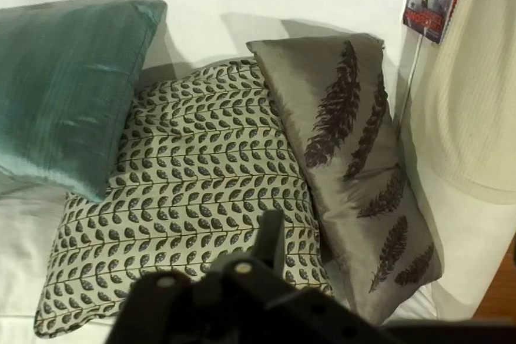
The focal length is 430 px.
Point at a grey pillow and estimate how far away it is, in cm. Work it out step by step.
Pixel: (342, 194)
Opposite edges: (312, 37), (410, 296)
Span in the image = √((410 - 312)² + (296 - 37)²) = 277 px
True span ≈ 46.5 cm
Depth = focal length × true span / span in the image = 430 × 46.5 / 277 = 72.2 cm
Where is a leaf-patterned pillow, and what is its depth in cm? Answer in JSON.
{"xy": [190, 162], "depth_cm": 65.2}
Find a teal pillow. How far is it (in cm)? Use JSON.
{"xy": [43, 92], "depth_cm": 57.7}
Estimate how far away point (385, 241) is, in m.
0.70
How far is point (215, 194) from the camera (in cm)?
63.4
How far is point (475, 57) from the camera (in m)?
0.68
